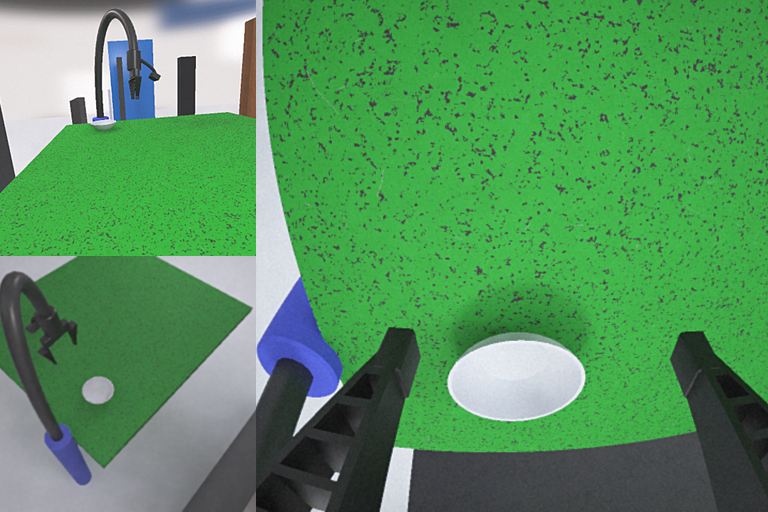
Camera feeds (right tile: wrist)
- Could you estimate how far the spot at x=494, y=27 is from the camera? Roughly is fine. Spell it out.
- Sixteen centimetres.
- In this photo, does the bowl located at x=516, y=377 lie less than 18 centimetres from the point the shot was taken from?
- No.
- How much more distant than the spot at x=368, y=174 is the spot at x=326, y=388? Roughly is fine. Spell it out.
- Nine centimetres.
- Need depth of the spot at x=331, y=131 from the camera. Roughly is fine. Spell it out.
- Nineteen centimetres.
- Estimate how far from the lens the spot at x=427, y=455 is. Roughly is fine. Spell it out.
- Sixty-seven centimetres.
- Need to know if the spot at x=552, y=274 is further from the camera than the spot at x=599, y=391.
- No.
